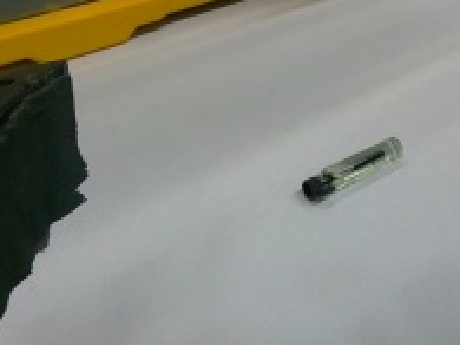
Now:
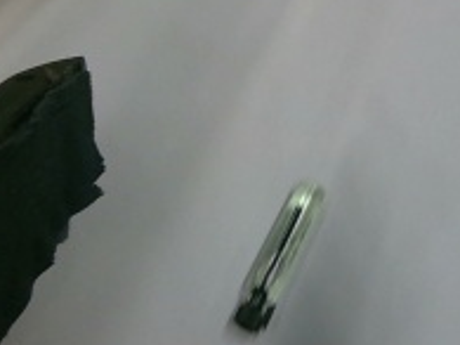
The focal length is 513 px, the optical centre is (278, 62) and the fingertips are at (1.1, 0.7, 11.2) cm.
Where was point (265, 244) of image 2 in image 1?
[347, 161]
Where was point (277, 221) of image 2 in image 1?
[363, 151]
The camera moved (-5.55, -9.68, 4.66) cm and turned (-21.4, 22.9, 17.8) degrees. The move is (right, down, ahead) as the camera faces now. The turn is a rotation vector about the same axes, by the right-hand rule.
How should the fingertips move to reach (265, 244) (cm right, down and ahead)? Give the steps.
In image 1: (347, 161)
Lens distortion: small
Corrected for the turn = (347, 161) rotated by (21.4, -22.9, -17.8) degrees = (136, -26)
Parallax in y = -26 - 244 = -270 px
Pixels from centre = -26 - 62 = -88 px
Depth = (focal length × move down - pixels from centre × move ahead) / parallax = (513 × (-9.68) - (-88) × 4.66) / (-270) = (-4965.84 - (-410.08)) / (-270) = -4555.76 / (-270) = 16.9 cm
Right of the camera = (x - centre x) × depth / focal length = (265 - 278) × 16.9 / 513 = -0.4 cm
Down from the camera = (y - centre y) × depth / focal length = (244 - 62) × 16.9 / 513 = 6.0 cm
Offset = (right, down, depth) - fingertips = (-0.4, 6.0, 16.9) - (1.1, 0.7, 11.2) = (-1.5, 5.3, 5.7) cm
Between the fingers? no
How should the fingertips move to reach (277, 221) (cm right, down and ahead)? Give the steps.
In image 1: (363, 151)
Lens distortion: small
Corrected for the turn = (363, 151) rotated by (21.4, -22.9, -17.8) degrees = (149, -41)
Parallax in y = -41 - 221 = -262 px
Pixels from centre = -41 - 62 = -103 px
Depth = (focal length × move down - pixels from centre × move ahead) / parallax = (513 × (-9.68) - (-103) × 4.66) / (-262) = (-4965.84 - (-479.98)) / (-262) = -4485.86 / (-262) = 17.1 cm
Right of the camera = (x - centre x) × depth / focal length = (277 - 278) × 17.1 / 513 = 0.0 cm
Down from the camera = (y - centre y) × depth / focal length = (221 - 62) × 17.1 / 513 = 5.3 cm
Offset = (right, down, depth) - fingertips = (0.0, 5.3, 17.1) - (1.1, 0.7, 11.2) = (-1.1, 4.6, 5.9) cm
Between the fingers? no
